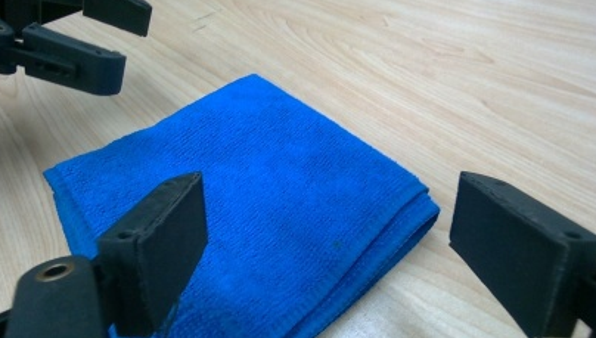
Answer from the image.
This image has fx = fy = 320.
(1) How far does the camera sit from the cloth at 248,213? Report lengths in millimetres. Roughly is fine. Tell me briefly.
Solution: Roughly 156 millimetres from the viewpoint.
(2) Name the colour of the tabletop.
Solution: Light tan wood
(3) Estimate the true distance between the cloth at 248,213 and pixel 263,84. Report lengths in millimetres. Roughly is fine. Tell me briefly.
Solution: approx 97 millimetres
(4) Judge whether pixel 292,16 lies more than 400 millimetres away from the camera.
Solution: no
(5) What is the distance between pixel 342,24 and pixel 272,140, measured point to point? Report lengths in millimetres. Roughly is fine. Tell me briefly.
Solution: About 185 millimetres apart.
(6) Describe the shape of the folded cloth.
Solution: The cloth is folded into a roughly rectangular shape.
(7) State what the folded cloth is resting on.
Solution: The folded cloth is on a wood-grain table.
